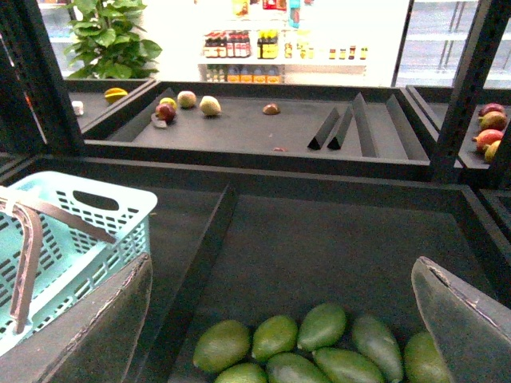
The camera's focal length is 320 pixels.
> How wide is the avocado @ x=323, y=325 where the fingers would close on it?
I'd put it at 7.5 centimeters.
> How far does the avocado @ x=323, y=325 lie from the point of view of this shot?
Somewhere near 47.5 centimeters.
